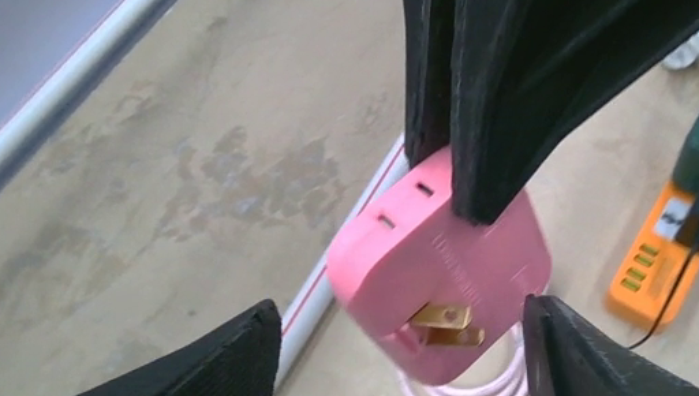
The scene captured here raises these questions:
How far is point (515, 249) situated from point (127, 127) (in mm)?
548

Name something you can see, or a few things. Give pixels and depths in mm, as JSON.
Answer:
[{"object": "pink plug", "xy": [400, 266], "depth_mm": 141}]

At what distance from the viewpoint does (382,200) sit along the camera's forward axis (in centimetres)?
14.6

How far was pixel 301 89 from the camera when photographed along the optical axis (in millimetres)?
600

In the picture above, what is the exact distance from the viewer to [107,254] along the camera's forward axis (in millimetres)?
560

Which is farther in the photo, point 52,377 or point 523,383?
point 52,377

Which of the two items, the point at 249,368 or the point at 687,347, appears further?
the point at 687,347

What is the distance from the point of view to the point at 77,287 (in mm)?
551

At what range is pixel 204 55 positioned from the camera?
656 millimetres

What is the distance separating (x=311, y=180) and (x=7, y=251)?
0.29 meters

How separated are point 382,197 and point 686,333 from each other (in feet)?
1.17

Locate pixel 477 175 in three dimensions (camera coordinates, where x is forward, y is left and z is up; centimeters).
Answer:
(12.8, -2.9, 0.5)

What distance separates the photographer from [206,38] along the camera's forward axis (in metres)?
0.67

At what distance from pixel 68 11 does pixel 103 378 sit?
0.39 m

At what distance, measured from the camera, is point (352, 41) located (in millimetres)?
614

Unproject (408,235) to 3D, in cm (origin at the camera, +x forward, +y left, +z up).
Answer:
(13.7, -1.4, -0.9)

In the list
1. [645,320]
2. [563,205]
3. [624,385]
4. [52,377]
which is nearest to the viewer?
[624,385]

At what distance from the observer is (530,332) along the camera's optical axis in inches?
5.11
